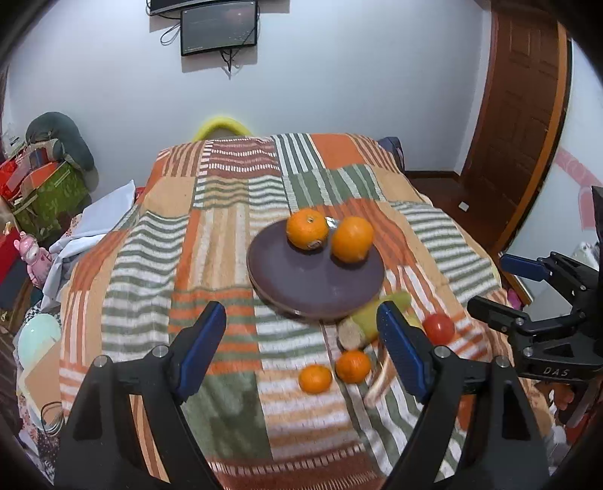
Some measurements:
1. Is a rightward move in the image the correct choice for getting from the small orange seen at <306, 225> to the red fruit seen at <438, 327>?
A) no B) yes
B)
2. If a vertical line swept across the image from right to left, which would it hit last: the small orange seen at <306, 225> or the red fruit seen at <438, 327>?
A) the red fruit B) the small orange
B)
